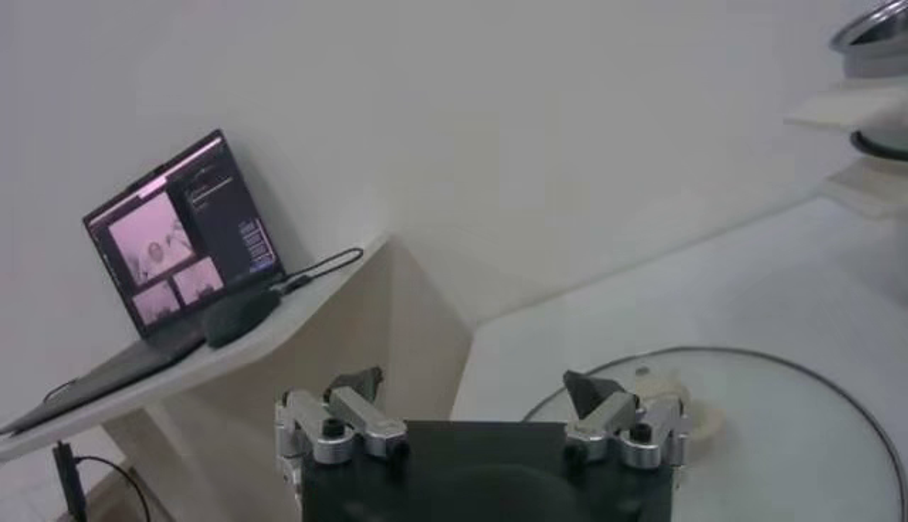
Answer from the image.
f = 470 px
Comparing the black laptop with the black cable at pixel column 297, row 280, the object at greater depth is the black laptop.
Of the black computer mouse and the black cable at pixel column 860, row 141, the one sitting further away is the black computer mouse.
